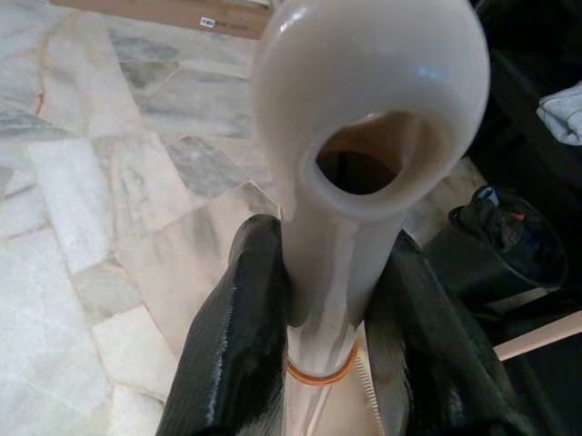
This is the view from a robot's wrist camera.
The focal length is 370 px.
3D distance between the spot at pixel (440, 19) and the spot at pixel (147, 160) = 38.9 inches
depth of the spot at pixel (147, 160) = 37.6 inches
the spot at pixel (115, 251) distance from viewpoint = 31.7 inches
